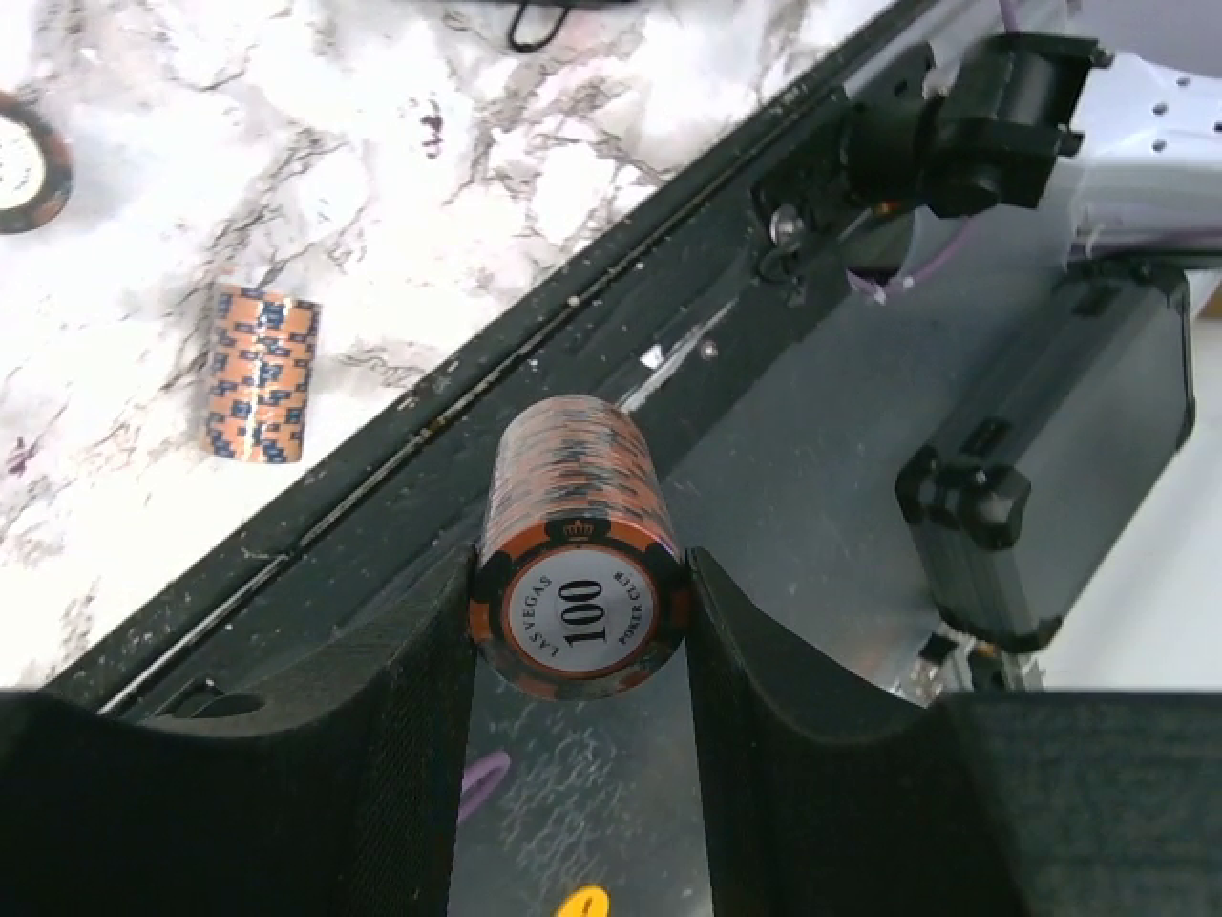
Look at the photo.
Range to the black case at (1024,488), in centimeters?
Roughly 56.9 centimeters from the viewpoint.

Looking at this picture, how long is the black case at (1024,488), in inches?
Somewhere around 14.2 inches.

